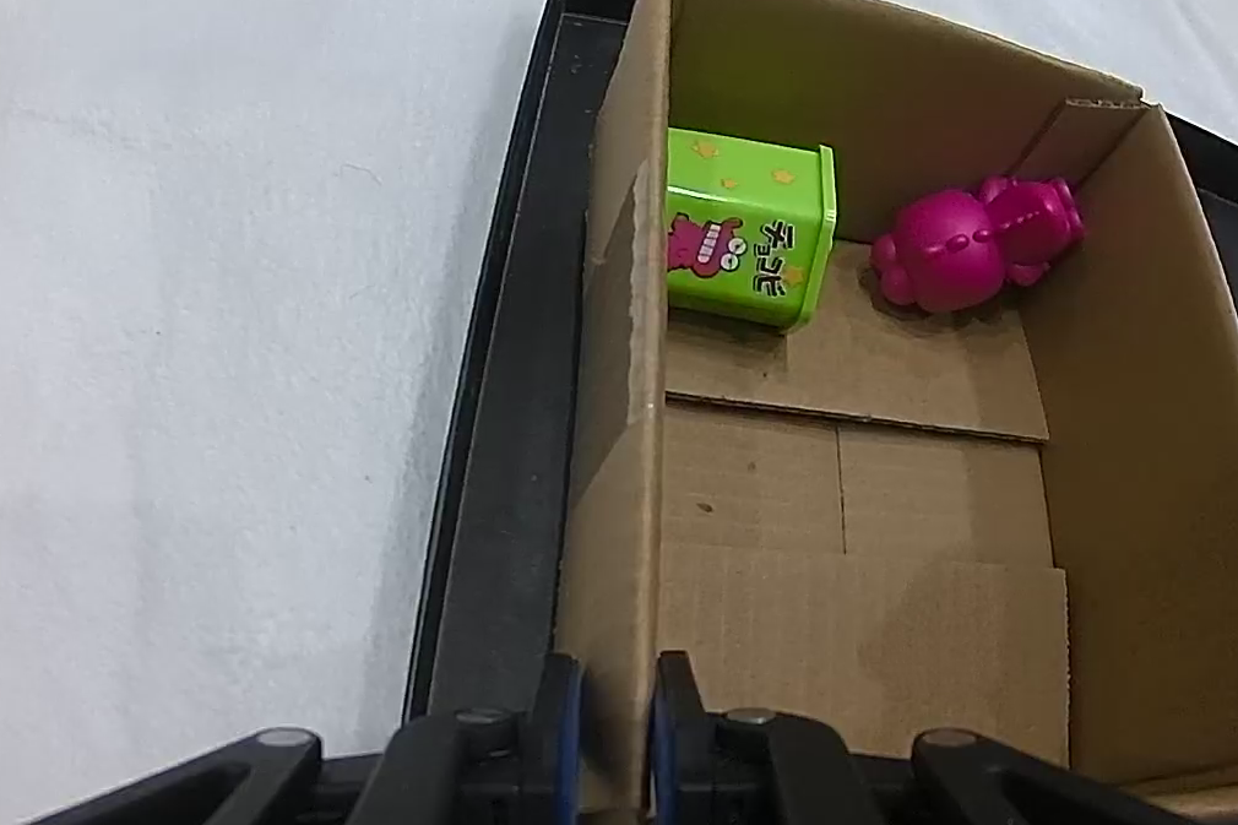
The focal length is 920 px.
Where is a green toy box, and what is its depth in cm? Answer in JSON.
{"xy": [744, 227], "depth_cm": 23.4}
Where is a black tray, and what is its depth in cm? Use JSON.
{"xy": [492, 423], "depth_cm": 26.5}
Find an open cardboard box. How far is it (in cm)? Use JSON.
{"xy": [1157, 423], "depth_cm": 22.1}
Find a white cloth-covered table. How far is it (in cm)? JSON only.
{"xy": [79, 191], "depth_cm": 27.5}
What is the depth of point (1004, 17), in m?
0.404
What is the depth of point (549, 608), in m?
0.247
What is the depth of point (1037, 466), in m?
0.278
